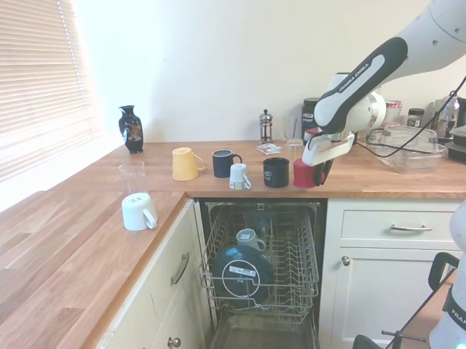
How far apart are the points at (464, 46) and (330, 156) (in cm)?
42.8
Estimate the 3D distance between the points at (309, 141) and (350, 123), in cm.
13.8
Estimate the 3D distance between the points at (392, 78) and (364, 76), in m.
0.052
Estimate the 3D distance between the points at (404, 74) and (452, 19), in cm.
10.8
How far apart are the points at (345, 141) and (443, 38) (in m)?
0.423
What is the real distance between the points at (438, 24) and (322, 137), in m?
0.383
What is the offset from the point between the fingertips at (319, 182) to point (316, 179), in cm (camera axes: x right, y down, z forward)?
-1.3, -1.0, -1.2
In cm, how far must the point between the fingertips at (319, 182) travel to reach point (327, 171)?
4.9
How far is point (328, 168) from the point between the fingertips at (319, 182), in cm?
5.9
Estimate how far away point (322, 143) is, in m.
0.809
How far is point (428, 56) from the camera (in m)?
0.512
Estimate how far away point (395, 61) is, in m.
0.531
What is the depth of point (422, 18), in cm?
50.8
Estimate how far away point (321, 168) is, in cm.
88.4
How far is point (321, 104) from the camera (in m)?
0.685
